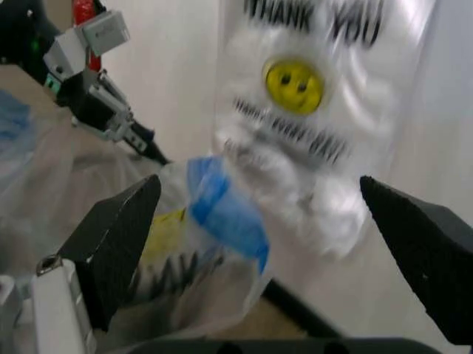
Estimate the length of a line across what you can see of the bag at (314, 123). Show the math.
Real size ~ 33.1 cm
Endpoints: (216, 119), (400, 128)
Size in the image = sqrt((400 - 216)**2 + (128 - 119)**2) = 184 px
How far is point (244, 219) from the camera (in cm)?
26.1
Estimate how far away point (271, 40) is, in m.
0.428
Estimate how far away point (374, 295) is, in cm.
42.4
